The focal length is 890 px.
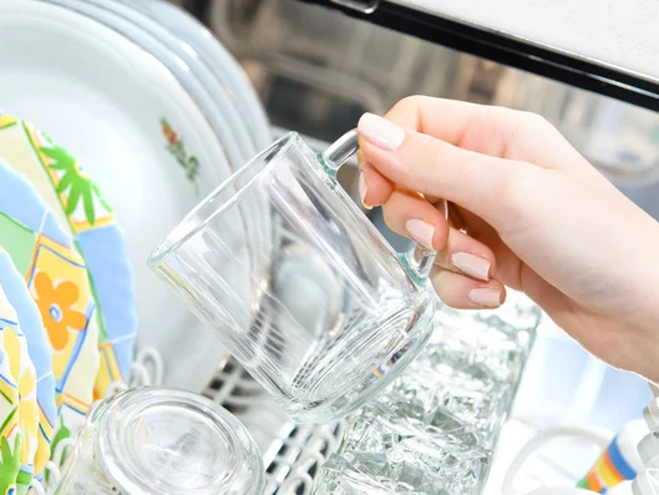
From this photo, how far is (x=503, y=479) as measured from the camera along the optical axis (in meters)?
0.64

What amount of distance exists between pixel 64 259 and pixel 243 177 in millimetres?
231

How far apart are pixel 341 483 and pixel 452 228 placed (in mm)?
197

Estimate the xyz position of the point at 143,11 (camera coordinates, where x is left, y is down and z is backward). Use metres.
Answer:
(0.17, -0.21, -0.79)

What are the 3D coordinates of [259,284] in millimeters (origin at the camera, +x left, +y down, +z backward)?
(37, 20, -465)

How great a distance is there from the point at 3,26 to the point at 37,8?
0.03 meters

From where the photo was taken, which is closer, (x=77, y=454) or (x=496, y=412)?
(x=77, y=454)

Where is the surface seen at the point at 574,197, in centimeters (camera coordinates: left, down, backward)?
(-15, -3, -53)

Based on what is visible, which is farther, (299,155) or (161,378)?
(161,378)

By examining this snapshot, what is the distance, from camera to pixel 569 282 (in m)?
0.57

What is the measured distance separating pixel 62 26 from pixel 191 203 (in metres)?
0.19

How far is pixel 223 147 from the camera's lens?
2.56ft

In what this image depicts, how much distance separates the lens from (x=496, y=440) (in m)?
0.60

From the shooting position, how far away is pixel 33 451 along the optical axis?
518mm

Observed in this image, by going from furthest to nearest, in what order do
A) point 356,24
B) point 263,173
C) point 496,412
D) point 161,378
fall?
1. point 356,24
2. point 161,378
3. point 496,412
4. point 263,173

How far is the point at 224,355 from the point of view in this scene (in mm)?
768

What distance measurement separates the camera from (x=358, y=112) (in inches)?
37.9

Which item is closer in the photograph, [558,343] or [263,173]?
[263,173]

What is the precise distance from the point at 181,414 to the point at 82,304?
0.19 meters

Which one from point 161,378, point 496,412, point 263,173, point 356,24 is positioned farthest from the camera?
point 356,24

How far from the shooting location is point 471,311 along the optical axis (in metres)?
0.72

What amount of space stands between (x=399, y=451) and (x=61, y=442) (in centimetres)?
22

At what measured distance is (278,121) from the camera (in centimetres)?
99
